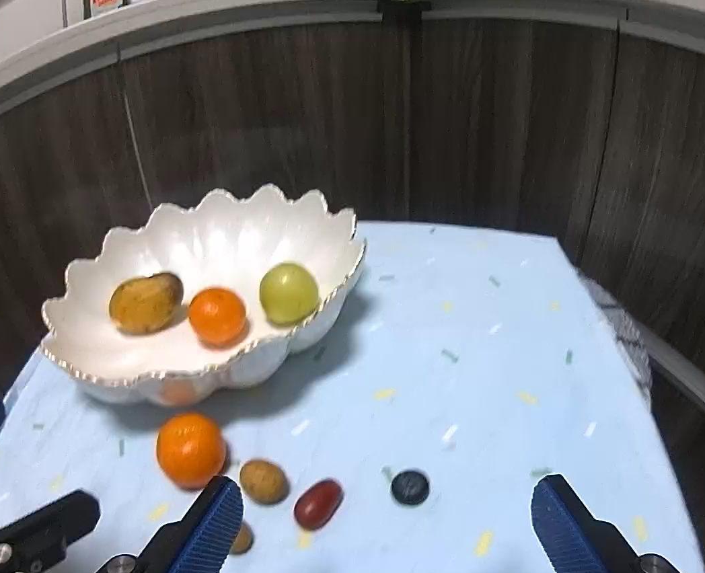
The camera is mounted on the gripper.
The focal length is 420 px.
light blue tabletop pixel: [515, 387]
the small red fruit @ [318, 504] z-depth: 19.5 cm
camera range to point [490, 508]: 19.3 cm
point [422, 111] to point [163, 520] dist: 66.1 cm
